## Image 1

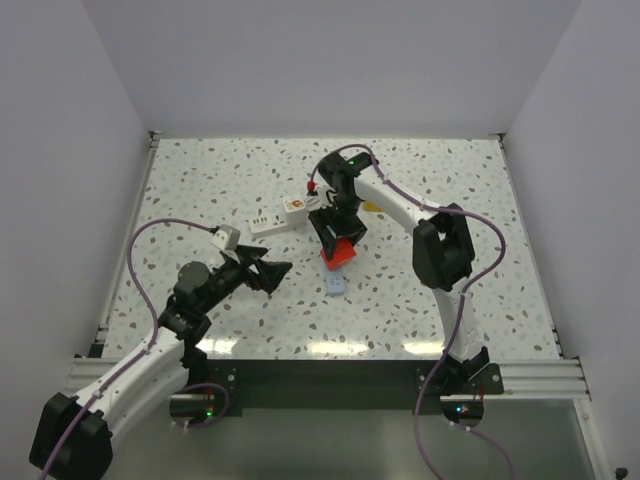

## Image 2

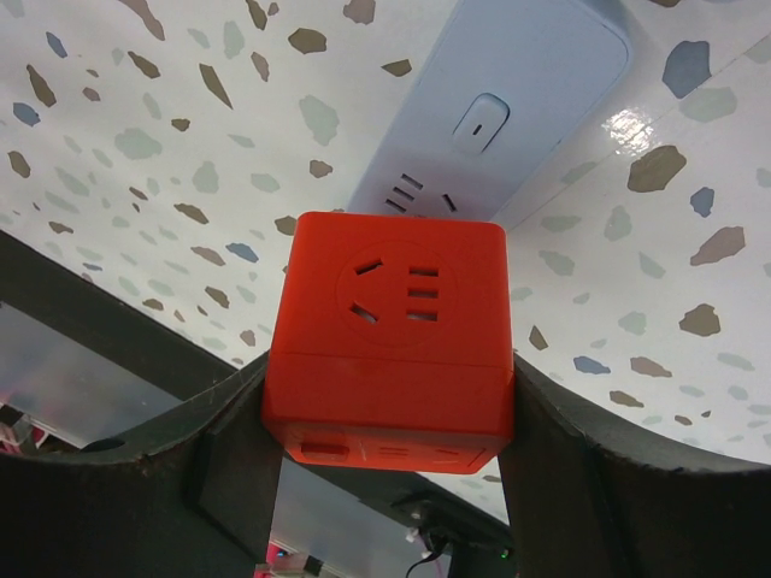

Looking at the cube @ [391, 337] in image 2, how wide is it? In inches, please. 2.3
